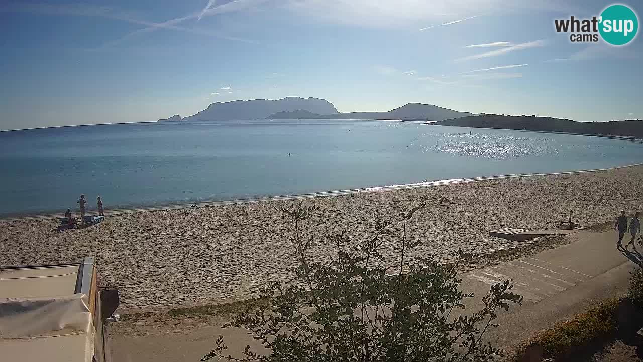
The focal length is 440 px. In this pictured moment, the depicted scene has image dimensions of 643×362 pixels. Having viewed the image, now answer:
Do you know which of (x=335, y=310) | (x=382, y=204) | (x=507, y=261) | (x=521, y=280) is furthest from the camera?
(x=382, y=204)

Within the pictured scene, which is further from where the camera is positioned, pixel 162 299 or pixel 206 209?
pixel 206 209

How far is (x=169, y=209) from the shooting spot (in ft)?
81.2

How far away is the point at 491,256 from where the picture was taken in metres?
11.7

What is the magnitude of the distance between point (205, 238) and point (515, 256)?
35.5 feet

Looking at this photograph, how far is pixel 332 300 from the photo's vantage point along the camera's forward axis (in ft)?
9.35

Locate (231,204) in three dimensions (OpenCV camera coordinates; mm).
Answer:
(-5301, 1403, 25797)

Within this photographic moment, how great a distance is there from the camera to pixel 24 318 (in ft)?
10.7

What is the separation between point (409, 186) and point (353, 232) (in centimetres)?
1965

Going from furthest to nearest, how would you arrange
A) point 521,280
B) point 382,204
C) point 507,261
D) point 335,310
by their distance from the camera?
point 382,204, point 507,261, point 521,280, point 335,310

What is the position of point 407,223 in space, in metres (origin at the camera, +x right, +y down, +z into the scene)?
(3.63, 1.81, 18.47)

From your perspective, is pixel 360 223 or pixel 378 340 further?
pixel 360 223

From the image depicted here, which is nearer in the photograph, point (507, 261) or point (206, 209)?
point (507, 261)

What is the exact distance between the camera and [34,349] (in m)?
2.92

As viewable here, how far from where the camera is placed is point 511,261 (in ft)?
35.9

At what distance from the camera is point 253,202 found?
2695 centimetres

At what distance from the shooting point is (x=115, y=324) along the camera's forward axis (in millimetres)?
8320

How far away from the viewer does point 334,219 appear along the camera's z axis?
19594mm

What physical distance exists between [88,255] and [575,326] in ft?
48.8

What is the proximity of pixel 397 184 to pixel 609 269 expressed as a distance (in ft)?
93.8

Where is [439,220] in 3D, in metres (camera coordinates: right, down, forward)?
(5.03, 1.70, 18.64)

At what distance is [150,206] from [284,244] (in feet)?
52.0

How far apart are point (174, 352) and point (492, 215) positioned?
16.4 m
